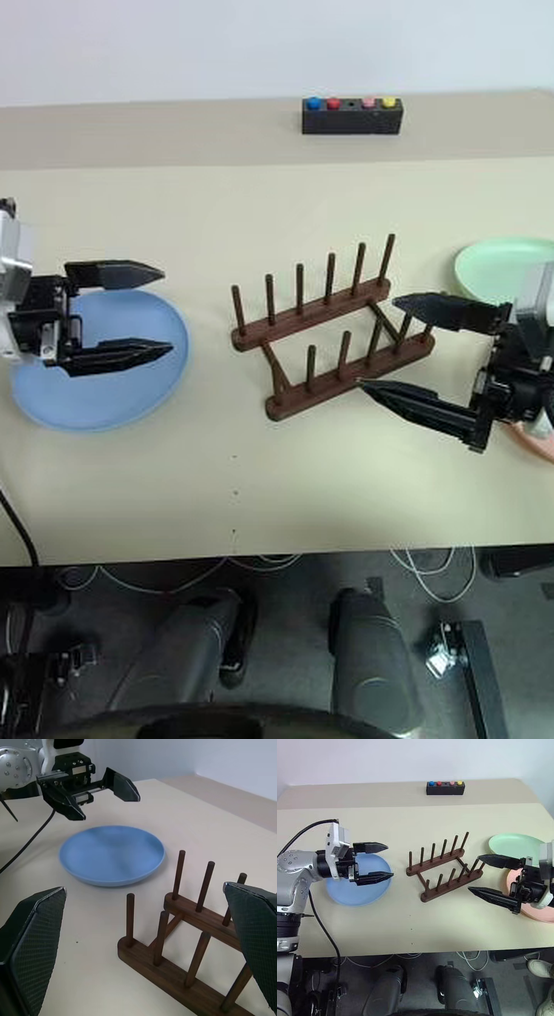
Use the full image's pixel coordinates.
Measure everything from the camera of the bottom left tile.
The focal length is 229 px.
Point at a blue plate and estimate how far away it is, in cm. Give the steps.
Location: (111, 855)
Endpoints: (59, 856), (165, 856)
Size in the image = 165 − 59 = 106 px
True size ≈ 18.5 cm
Depth = focal length × true size ÷ size in the image = 229 × 18.5 ÷ 106 = 40.0 cm
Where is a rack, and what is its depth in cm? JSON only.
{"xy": [192, 941], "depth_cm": 28.0}
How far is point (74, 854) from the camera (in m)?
0.421
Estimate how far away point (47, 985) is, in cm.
7.7
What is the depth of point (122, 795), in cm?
31.3
